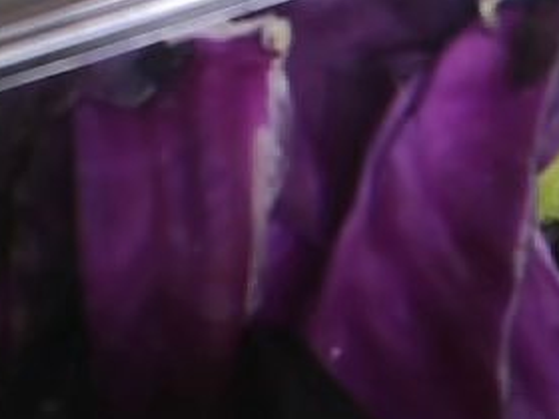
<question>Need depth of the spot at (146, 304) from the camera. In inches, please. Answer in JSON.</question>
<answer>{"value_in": 4.2}</answer>
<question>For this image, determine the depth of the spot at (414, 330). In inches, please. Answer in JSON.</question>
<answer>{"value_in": 4.6}</answer>
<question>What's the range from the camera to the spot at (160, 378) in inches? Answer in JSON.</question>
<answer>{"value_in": 4.3}</answer>
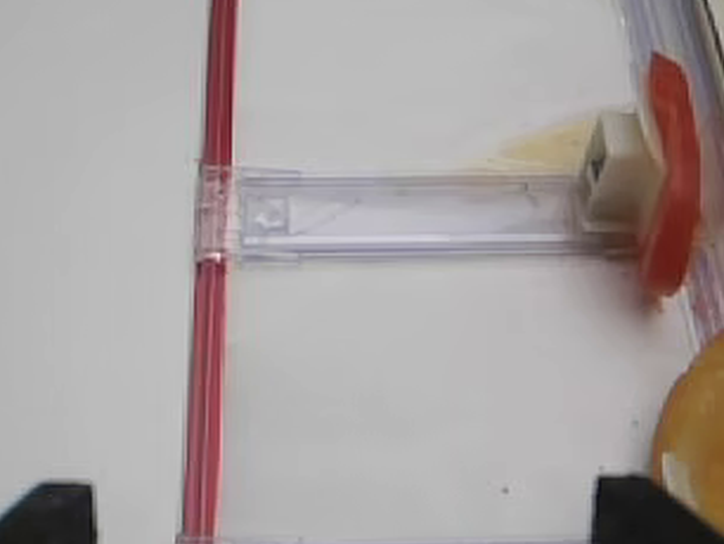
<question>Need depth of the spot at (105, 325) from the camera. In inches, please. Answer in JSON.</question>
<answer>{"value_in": 15.0}</answer>
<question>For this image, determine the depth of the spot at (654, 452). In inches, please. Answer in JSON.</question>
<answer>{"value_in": 13.4}</answer>
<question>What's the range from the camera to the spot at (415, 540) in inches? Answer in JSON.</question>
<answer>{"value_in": 13.5}</answer>
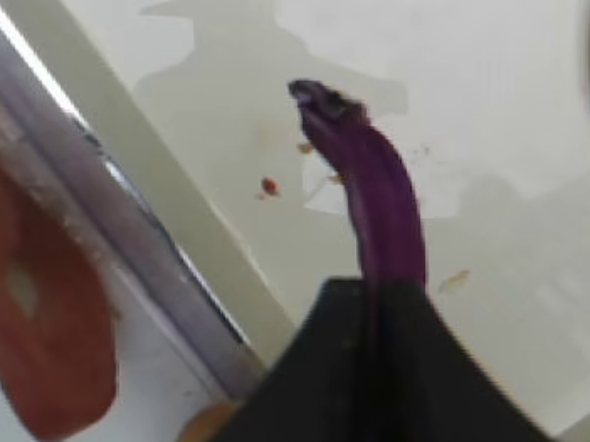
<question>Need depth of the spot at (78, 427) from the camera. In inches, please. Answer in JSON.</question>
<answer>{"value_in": 7.9}</answer>
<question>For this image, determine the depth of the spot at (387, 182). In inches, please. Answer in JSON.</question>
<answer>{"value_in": 5.5}</answer>
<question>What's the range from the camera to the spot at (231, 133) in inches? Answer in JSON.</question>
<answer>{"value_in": 9.1}</answer>
